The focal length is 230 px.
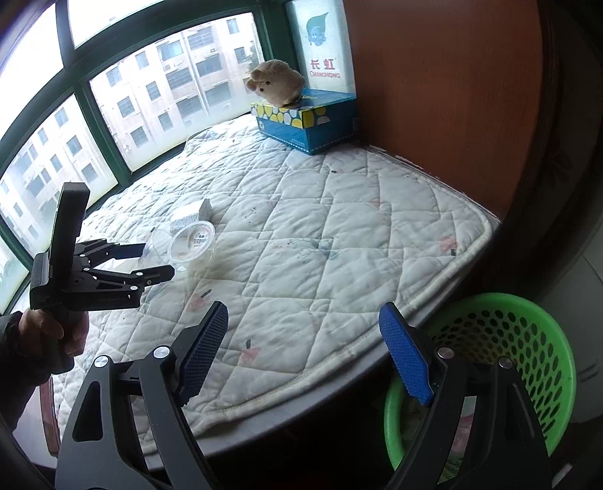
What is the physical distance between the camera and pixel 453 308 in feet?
0.756

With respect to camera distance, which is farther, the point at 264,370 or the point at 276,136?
the point at 276,136

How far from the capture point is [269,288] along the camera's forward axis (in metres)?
0.231

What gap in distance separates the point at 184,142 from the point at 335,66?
2.142 ft

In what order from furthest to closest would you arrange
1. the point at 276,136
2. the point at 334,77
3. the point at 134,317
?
the point at 334,77 → the point at 276,136 → the point at 134,317

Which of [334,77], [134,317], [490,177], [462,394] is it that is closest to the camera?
[462,394]

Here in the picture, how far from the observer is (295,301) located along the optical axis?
0.706 feet

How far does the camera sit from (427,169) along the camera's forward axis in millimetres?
309

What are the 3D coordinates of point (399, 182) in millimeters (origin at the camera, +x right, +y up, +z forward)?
(136, 87, 304)

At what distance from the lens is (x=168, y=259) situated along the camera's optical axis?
0.297 m

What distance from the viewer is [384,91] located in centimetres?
28.8

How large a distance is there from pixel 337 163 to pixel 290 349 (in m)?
0.296

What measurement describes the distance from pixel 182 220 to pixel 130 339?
18.5 centimetres

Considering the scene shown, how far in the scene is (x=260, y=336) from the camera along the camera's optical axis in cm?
19.6

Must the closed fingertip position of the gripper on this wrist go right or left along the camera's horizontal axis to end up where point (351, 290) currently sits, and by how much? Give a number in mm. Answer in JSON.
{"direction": "right", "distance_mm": 44}

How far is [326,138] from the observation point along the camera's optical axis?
387 mm

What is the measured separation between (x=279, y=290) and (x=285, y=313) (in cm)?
2.7

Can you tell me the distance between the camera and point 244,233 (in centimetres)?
29.5

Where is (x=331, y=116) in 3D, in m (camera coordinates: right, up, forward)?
(0.048, 0.220, 0.360)

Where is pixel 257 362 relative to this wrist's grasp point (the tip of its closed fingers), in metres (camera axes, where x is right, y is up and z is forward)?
(-0.041, -0.067, 0.051)

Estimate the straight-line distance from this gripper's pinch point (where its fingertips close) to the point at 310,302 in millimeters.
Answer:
84

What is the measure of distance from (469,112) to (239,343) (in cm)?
35.9

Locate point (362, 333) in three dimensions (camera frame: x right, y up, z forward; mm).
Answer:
(50, -76, 182)

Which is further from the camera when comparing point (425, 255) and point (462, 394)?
point (425, 255)

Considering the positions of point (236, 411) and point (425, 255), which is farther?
point (425, 255)

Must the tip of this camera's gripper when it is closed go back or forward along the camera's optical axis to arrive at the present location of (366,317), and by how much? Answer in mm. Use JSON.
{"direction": "forward", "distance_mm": 61}

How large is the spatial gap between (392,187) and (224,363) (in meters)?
0.295
